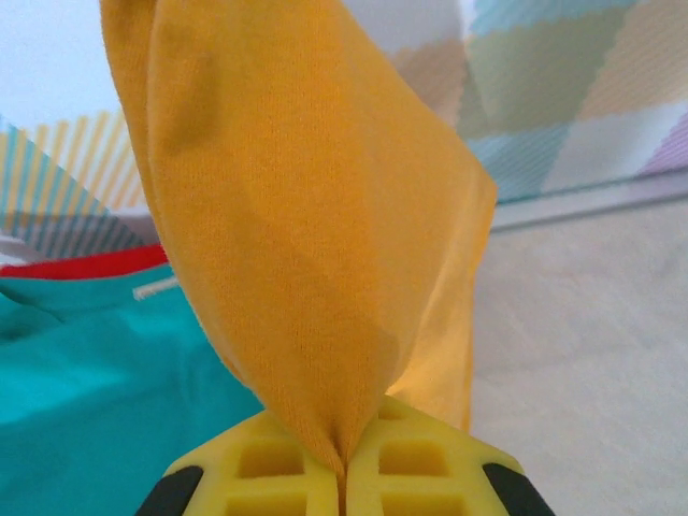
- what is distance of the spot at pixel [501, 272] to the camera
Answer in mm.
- Its depth is about 341 mm.
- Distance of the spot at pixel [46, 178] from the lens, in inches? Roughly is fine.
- Close to 11 in.
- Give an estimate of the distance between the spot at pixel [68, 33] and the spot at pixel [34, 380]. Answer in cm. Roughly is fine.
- I get 20 cm.
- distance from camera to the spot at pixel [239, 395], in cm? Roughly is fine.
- It's 27 cm away.
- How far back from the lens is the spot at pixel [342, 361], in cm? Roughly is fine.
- Its depth is about 7 cm.
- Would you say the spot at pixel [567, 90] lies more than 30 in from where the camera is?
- no
